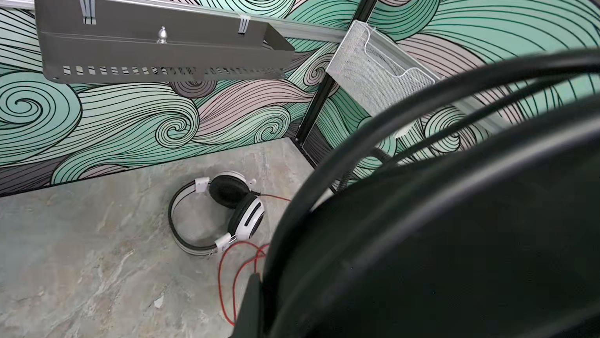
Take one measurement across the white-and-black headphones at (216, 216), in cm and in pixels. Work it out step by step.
Real span ≈ 16.7 cm
Opposite edges: (203, 177), (227, 247)
Apparent span = √((227 − 203)² + (247 − 177)²) = 74 px
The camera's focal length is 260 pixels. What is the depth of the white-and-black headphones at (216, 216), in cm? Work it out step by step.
Depth = focal length × real span ÷ apparent span = 260 × 16.7 ÷ 74 = 58.7 cm
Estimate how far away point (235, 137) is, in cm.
84.5
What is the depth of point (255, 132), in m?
0.887
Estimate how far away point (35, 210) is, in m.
0.533
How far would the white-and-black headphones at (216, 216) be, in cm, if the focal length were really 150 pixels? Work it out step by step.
Depth = focal length × real span ÷ apparent span = 150 × 16.7 ÷ 74 = 33.9 cm
